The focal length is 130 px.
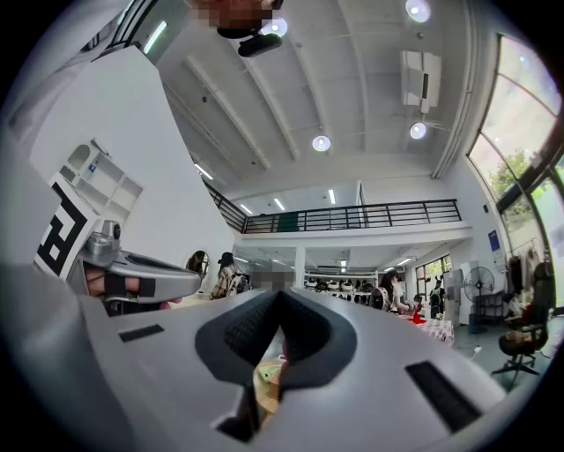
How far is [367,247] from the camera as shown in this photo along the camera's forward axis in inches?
123.88

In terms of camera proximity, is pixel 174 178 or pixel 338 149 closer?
pixel 174 178

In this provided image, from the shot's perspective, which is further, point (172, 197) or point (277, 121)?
point (277, 121)

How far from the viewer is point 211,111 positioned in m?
3.300

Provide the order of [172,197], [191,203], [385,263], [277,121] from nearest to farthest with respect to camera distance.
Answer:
[172,197] < [191,203] < [277,121] < [385,263]

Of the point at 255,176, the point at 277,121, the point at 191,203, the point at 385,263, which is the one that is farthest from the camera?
the point at 255,176

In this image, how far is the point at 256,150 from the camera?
14.745ft

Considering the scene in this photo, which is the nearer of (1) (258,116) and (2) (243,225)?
(1) (258,116)

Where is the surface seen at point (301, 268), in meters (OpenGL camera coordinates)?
(0.508, -1.244, -3.523)

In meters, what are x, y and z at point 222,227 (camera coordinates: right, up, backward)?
(-1.139, -0.073, -2.367)

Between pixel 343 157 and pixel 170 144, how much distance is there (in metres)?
4.928

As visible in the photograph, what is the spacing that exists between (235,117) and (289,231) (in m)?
4.114

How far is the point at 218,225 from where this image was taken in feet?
7.466

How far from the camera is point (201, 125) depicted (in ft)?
12.063

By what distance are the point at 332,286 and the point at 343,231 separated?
1.447m

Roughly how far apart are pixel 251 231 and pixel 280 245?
1.390m

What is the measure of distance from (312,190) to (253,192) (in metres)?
2.447

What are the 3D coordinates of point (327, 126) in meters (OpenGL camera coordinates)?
(1.364, 2.992, -3.482)

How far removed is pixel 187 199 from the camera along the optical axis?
1741mm

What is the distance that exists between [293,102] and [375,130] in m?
2.630

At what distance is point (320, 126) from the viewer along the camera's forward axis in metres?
3.540

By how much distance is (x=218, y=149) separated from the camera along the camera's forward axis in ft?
14.777

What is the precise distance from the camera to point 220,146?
4.455 metres
